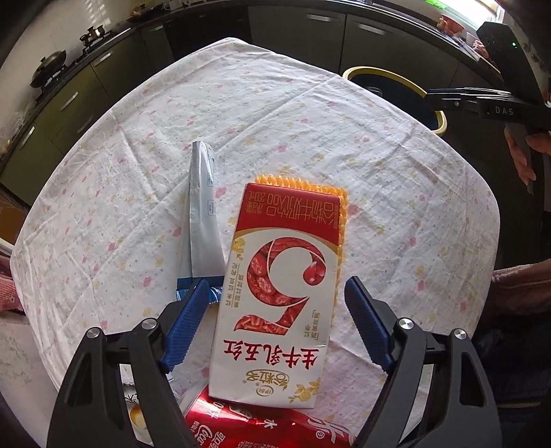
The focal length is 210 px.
Between pixel (329,218) and pixel (196,138), which is further from where the shot was taken?

pixel (196,138)

Between pixel (439,155) and pixel (238,368), which is further from where the shot was taken?

pixel (439,155)

Between pixel (169,378) and pixel (115,125), which is further from where the shot was taken?

pixel (115,125)

Tell me the distance from the camera to pixel (143,115). Measure in cm.

approximately 23.4 centimetres

